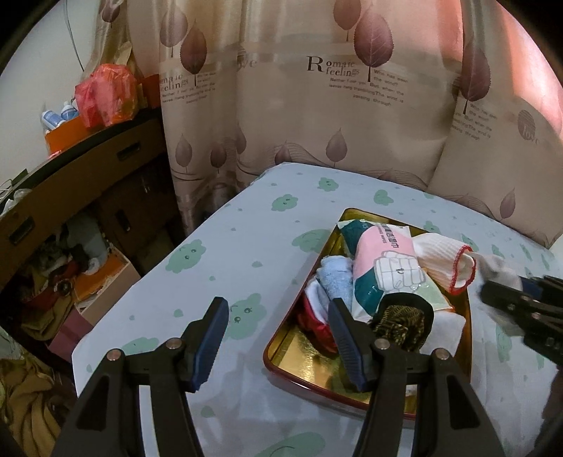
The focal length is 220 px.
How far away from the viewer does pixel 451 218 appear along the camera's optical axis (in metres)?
0.37

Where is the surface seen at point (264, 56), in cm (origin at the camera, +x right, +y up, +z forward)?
(-3.6, 40.6, 38.9)

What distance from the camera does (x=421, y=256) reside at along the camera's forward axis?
0.20 metres

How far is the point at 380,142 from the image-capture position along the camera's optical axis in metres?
0.43

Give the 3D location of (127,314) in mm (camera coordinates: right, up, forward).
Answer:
(-182, -99, 193)

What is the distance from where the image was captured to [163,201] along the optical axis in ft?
2.36

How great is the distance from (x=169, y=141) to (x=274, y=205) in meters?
0.36

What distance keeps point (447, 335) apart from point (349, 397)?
0.315ft

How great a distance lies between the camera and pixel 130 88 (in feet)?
1.42

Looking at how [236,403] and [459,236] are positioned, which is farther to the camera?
[459,236]

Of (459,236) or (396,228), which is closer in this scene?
(396,228)

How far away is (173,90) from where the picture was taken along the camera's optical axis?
0.40 meters

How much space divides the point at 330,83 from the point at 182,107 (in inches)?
14.22

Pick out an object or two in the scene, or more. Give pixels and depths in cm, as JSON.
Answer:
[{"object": "bare sheet", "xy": [229, 246], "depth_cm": 29.3}, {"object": "wipes packet", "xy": [387, 267], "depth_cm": 15.9}, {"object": "tray", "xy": [306, 366], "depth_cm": 16.1}, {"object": "sock", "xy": [447, 264], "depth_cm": 17.5}, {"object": "leaf-print curtain", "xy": [299, 106], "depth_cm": 46.8}, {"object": "rolled light blue towel", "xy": [334, 278], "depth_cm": 17.9}]

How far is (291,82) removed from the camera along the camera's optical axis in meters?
0.44

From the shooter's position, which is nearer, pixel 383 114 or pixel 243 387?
pixel 243 387

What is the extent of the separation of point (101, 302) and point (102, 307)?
2.1 cm

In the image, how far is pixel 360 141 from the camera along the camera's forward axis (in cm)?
45.4
